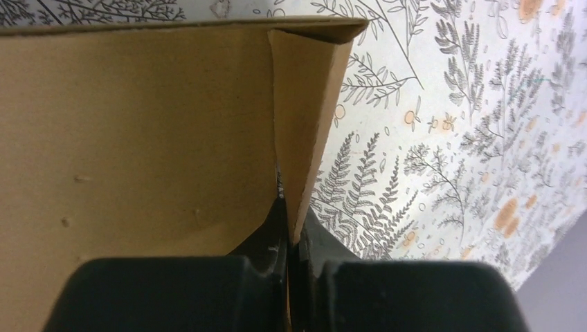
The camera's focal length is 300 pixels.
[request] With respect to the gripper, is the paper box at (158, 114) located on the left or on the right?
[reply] Left.
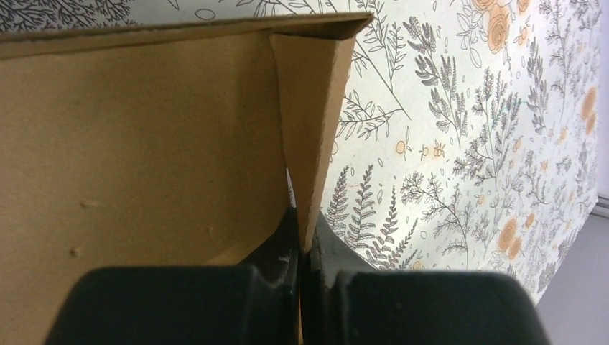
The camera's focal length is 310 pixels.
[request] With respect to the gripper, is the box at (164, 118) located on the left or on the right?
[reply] Left.
